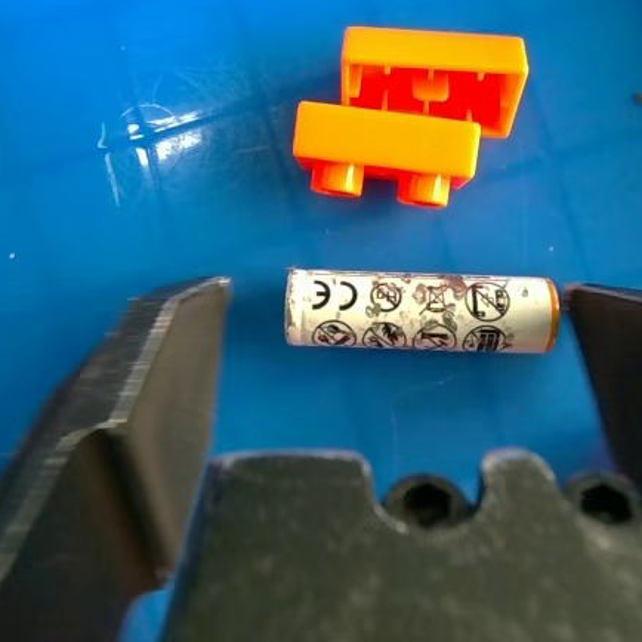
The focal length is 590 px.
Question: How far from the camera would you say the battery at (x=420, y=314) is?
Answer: approx. 0.100 m

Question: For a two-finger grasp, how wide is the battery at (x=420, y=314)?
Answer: approx. 0.013 m

